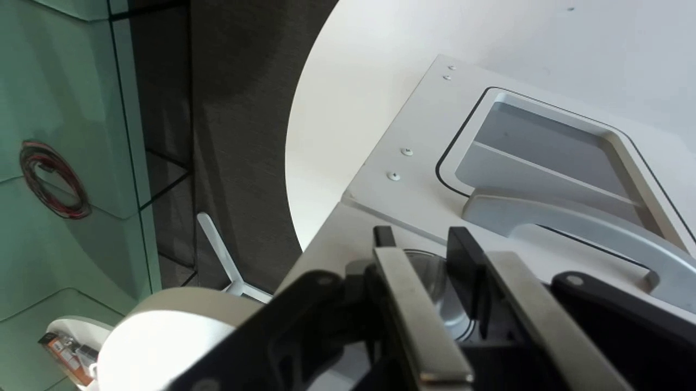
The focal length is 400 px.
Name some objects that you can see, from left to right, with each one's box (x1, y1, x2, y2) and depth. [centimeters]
1. green glass panel: [0, 0, 161, 391], 127.0 cm
2. coiled red black cable: [20, 141, 91, 219], 153.9 cm
3. white chair leg: [197, 212, 272, 304], 226.7 cm

